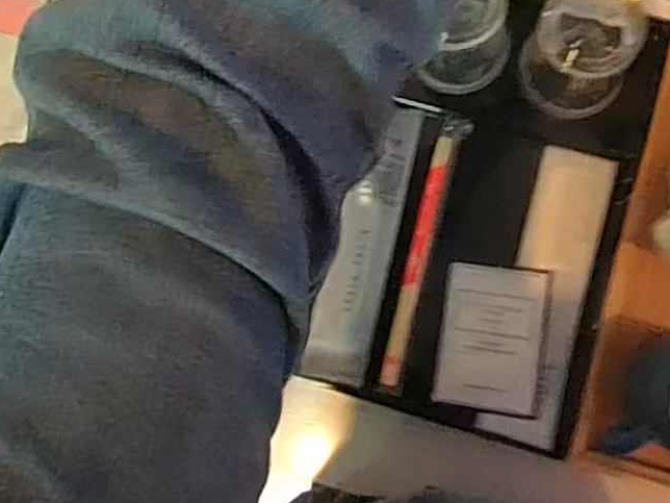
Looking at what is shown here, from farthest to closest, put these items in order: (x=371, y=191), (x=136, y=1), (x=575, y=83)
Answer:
1. (x=371, y=191)
2. (x=575, y=83)
3. (x=136, y=1)

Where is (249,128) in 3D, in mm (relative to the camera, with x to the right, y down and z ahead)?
(-23, -33, 185)

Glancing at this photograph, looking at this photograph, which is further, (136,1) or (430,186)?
(430,186)

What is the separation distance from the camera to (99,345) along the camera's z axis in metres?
0.17

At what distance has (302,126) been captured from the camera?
0.20 m

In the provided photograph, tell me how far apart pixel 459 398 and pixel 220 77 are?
381 mm

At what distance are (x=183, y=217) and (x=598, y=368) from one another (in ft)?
1.30

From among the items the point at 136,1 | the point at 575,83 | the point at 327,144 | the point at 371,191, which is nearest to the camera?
the point at 136,1

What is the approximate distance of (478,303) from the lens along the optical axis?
510 millimetres

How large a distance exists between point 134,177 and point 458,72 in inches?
15.35

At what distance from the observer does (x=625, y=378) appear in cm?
48.4

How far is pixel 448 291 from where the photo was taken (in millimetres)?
517

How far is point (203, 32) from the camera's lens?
17.6 centimetres

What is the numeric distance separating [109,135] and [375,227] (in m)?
0.36

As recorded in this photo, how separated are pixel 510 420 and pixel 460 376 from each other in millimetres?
46

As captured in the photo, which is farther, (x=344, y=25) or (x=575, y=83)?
(x=575, y=83)

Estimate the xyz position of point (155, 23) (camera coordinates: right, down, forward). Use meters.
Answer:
(-0.044, -0.056, 0.172)

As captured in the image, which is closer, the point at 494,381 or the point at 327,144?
the point at 327,144

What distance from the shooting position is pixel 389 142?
52.5 centimetres

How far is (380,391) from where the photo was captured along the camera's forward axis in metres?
0.51

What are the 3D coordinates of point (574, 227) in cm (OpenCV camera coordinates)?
(17.6, -1.7, 49.8)

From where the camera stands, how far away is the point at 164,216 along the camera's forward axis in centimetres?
17.4

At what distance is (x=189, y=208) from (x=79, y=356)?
4.3cm
